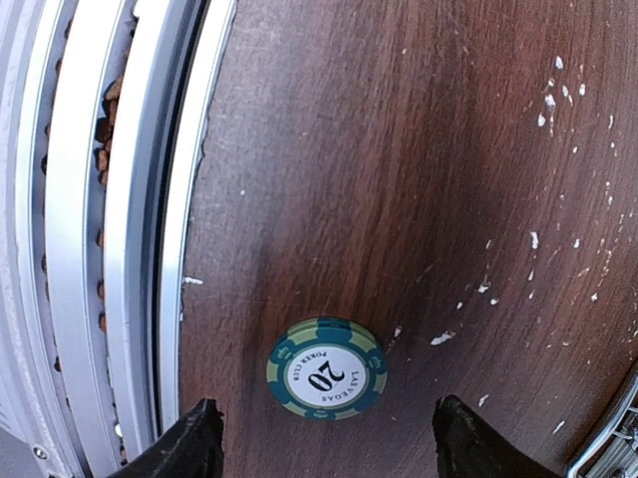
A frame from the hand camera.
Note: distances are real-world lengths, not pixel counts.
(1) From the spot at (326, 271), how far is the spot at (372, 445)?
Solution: Around 0.082 meters.
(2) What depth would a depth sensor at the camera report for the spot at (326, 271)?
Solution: Around 0.102 meters.
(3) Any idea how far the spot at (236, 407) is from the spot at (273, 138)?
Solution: Around 0.098 meters.
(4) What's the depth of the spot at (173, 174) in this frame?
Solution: Around 0.094 meters.
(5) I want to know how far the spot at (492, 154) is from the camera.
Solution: Around 0.093 meters.
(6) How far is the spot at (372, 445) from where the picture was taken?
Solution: Around 0.122 meters.
